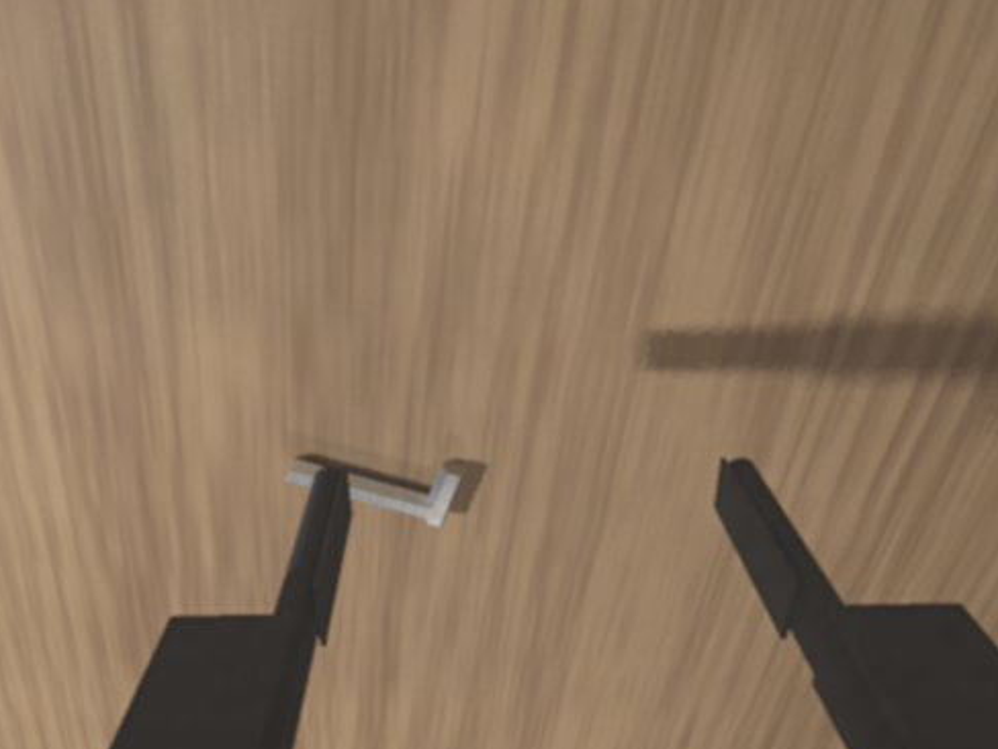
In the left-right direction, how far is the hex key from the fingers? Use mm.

left by 26

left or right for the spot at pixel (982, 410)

right

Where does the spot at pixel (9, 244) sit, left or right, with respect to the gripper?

left

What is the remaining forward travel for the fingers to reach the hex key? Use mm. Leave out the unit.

44

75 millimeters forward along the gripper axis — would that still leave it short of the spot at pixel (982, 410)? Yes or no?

No

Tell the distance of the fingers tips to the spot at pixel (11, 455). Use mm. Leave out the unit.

133

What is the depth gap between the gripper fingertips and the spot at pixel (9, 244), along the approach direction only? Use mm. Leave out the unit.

46

